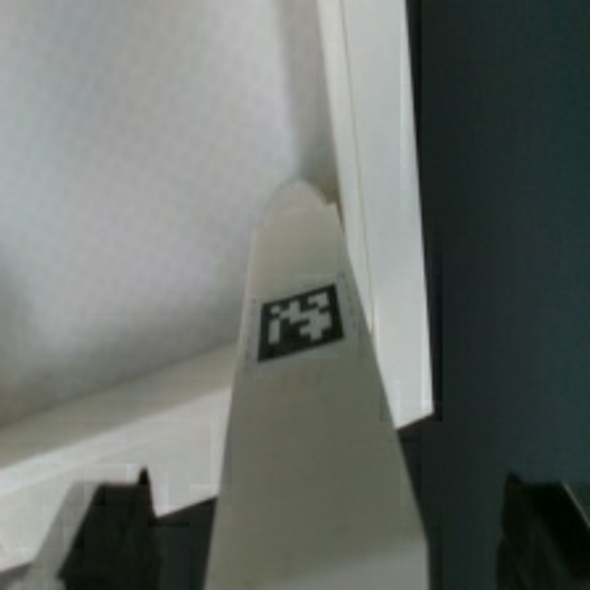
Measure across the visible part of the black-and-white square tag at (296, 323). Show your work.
Actual size ≈ 2.0 cm
Edge pixels: (263, 333), (339, 312)
Size in pixels = √((339 − 263)² + (333 − 312)²) = 79 px
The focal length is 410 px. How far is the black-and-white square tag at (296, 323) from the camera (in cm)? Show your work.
Distance = focal length × actual size / size in pixels = 410 × 2.0 / 79 = 10.4 cm
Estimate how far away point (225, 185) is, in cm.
18.0
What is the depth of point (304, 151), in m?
0.178
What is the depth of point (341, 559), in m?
0.061
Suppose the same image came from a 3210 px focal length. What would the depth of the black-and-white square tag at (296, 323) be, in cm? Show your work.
Distance = focal length × actual size / size in pixels = 3210 × 2.0 / 79 = 81.3 cm
